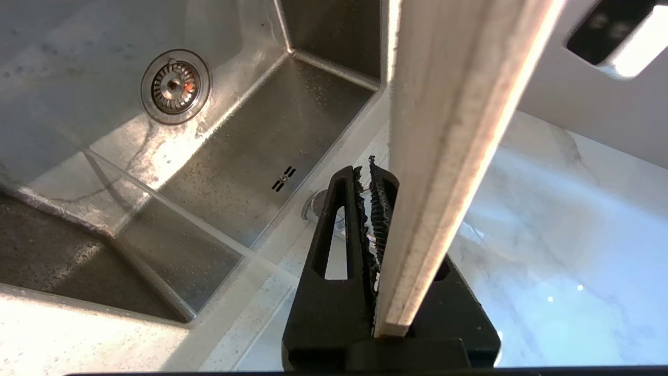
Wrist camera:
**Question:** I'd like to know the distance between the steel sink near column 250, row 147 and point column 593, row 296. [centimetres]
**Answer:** 60.6cm.

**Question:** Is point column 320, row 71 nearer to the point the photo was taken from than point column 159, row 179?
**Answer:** No.

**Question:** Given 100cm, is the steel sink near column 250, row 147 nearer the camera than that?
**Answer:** Yes.

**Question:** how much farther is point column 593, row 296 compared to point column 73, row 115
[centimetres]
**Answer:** 10.8cm.

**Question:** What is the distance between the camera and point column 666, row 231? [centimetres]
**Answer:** 55.2cm.

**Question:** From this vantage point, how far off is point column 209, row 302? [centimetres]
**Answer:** 48.1cm.

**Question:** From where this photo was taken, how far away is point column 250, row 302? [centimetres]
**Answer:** 55.0cm.

